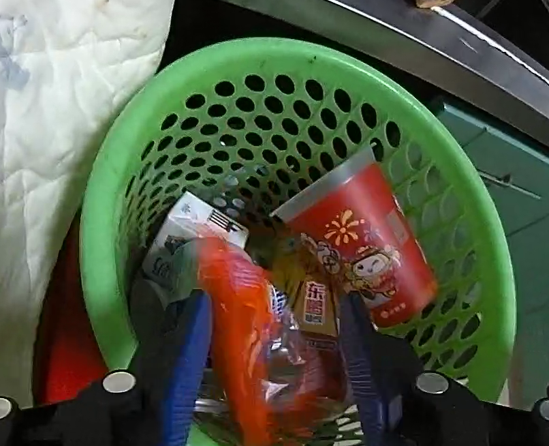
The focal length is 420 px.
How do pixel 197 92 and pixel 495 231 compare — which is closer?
pixel 197 92

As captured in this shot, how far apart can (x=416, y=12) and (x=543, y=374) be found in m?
1.214

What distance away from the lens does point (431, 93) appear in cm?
34.1

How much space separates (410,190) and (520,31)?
1.922 ft

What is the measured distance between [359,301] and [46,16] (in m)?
0.193

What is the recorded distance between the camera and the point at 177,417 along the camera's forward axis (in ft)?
0.268

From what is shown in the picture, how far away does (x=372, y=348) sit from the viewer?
0.315 feet

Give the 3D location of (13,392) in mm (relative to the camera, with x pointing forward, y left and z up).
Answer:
(168, 130, -87)

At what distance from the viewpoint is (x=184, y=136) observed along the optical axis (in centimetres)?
25.7

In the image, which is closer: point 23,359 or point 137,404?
point 137,404

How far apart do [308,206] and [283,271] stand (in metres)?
0.072

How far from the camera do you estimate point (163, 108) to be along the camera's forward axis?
0.202 metres

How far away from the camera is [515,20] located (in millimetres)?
643

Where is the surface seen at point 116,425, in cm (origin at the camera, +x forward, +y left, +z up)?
(7.0, 3.0, -3.9)

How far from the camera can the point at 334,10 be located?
0.252 meters

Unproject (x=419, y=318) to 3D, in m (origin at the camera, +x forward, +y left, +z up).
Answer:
(0.302, -0.110, -0.073)

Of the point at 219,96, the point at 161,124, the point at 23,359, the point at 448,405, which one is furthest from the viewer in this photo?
the point at 219,96

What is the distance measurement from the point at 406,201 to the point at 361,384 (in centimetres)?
24.9

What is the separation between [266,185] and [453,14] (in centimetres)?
23.4

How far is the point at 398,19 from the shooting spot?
27.3cm

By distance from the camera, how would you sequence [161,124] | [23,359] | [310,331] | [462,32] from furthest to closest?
[462,32]
[310,331]
[161,124]
[23,359]

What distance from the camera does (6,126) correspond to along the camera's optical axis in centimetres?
16.0

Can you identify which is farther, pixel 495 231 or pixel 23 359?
pixel 495 231
